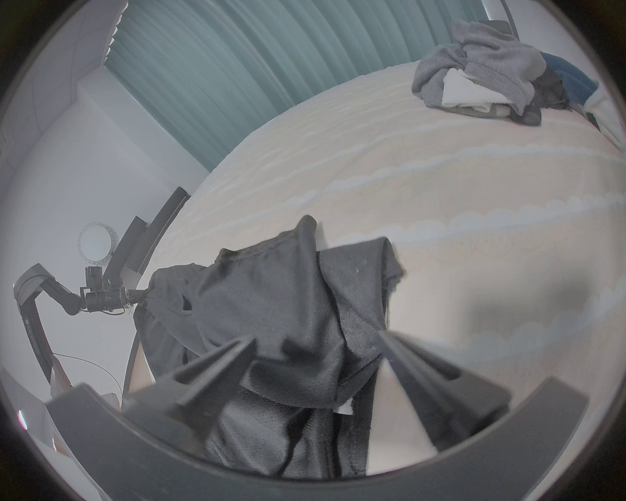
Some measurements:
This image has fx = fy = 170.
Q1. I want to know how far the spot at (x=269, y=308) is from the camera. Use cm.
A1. around 14.8 cm

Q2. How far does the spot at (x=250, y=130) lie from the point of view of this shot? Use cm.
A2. around 147.2 cm

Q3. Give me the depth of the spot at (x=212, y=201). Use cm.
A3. around 45.7 cm

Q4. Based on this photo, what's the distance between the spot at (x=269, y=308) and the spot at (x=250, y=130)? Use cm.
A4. around 194.8 cm

